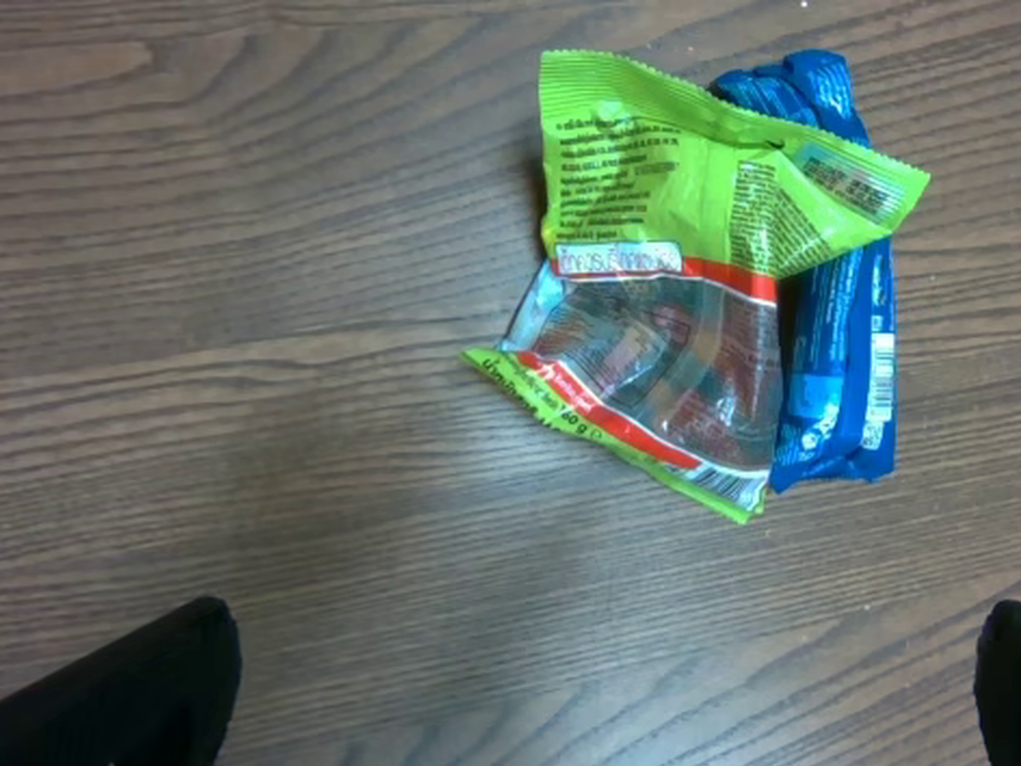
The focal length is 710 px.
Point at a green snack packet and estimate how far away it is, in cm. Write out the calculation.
Pixel: (712, 195)
Endpoints: (575, 434), (740, 109)
Apparent size = √((740 − 575)² + (434 − 109)²) = 364 px
Real size ≈ 12.8 cm
Distance = focal length × real size / apparent size = 710 × 12.8 / 364 = 25.0 cm
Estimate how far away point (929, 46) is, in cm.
33.1
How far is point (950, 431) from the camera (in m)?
0.326
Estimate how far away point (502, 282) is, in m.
0.292
